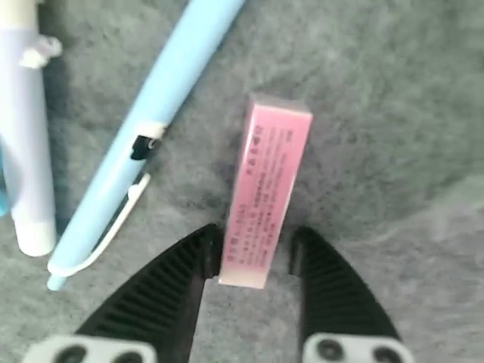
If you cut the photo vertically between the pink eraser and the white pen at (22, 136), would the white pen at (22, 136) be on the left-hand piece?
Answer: yes
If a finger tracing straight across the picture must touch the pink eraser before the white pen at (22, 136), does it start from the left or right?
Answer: right
